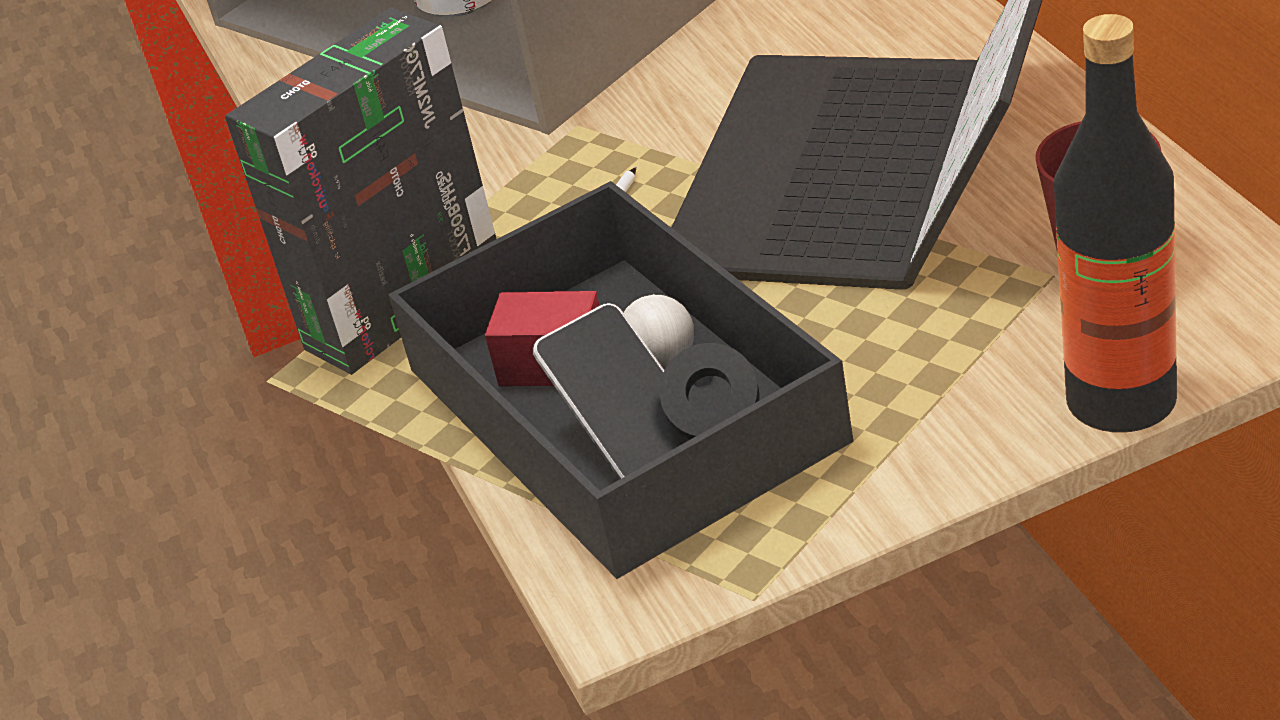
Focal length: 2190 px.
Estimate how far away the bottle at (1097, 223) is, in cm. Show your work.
Actual size ≈ 7.5 cm
Edges: (1056, 225), (1174, 221)
Size in pixels = sqrt((1174 - 1056)^2 + (225 - 221)^2) = 118 px
Distance from the camera = focal length * actual size / size in pixels = 2190 * 7.5 / 118 = 139.2 cm
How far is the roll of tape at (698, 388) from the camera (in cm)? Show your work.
Actual size ≈ 6.7 cm
Edges: (663, 408), (747, 361)
Size in pixels = sqrt((747 - 663)^2 + (408 - 361)^2) = 96 px
Distance from the camera = focal length * actual size / size in pixels = 2190 * 6.7 / 96 = 152.8 cm
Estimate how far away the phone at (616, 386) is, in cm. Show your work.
Actual size ≈ 7.2 cm
Edges: (576, 415), (656, 359)
Size in pixels = sqrt((656 - 576)^2 + (415 - 359)^2) = 98 px
Distance from the camera = focal length * actual size / size in pixels = 2190 * 7.2 / 98 = 160.9 cm
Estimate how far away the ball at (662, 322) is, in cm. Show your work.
Actual size ≈ 4.8 cm
Edges: (644, 297), (682, 350)
Size in pixels = sqrt((682 - 644)^2 + (350 - 297)^2) = 65 px
Distance from the camera = focal length * actual size / size in pixels = 2190 * 4.8 / 65 = 161.7 cm
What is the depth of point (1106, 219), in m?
1.391
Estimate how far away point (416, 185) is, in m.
1.675
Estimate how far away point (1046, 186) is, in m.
1.586
